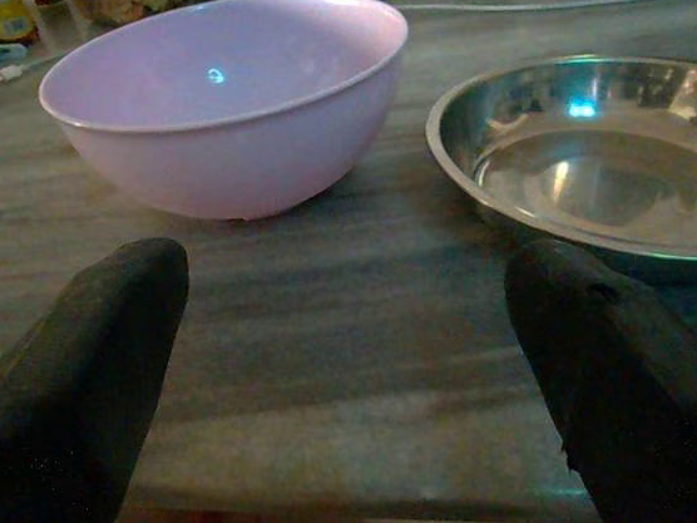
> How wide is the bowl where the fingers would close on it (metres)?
0.116 m
